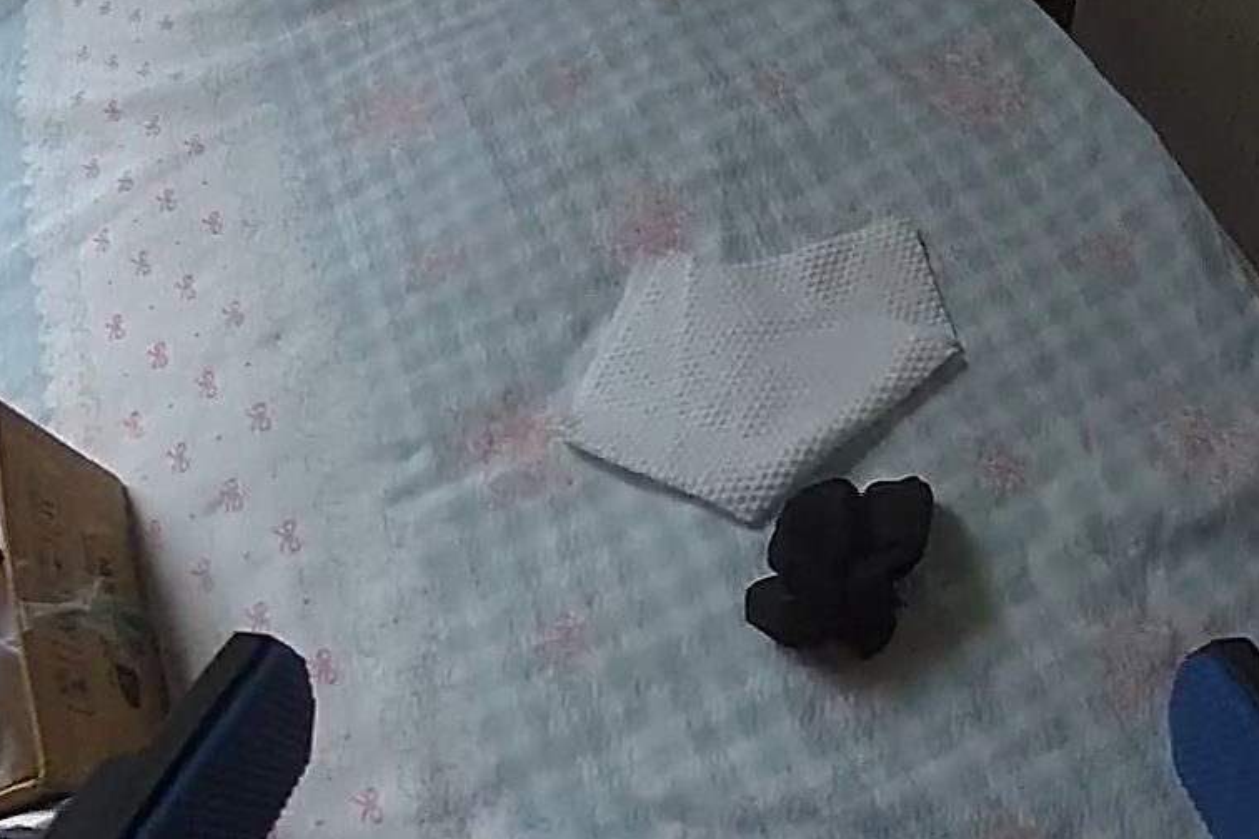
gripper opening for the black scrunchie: 4.9 centimeters.
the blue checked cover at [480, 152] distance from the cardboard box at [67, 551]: 25.9 centimeters.
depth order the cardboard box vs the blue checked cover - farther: The blue checked cover.
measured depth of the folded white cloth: 39.3 centimeters.
